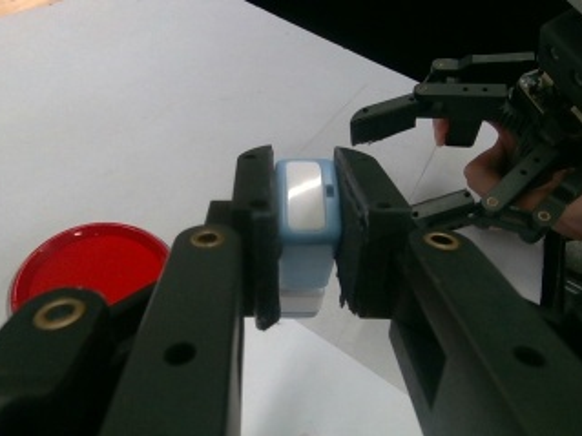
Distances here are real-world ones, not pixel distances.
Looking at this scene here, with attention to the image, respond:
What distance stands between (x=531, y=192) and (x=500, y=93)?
57 millimetres

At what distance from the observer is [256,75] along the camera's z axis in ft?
1.247

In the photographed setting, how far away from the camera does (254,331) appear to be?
20.9 cm

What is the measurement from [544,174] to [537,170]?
0.014 meters

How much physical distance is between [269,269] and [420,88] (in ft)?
0.604

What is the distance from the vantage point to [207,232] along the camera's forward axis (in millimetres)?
80

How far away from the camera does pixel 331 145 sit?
336mm

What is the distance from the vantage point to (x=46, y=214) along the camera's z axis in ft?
0.726

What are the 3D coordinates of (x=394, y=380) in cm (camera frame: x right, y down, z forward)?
(5.5, 8.6, 21.1)

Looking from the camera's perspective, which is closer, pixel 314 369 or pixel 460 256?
pixel 460 256

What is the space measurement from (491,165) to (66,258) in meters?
0.264

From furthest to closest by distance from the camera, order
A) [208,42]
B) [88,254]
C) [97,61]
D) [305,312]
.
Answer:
[208,42]
[97,61]
[88,254]
[305,312]

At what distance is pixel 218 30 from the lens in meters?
0.423

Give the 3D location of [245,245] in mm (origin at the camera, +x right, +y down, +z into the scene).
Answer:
(-10, 6, 86)

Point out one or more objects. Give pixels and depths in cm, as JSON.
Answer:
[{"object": "small light-blue block", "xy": [305, 223], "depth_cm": 9.9}, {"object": "red dish", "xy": [90, 265], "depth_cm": 19.5}]

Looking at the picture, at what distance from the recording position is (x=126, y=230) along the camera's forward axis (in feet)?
0.692

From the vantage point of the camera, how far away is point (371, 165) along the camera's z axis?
0.341 feet

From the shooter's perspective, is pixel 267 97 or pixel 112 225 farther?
pixel 267 97
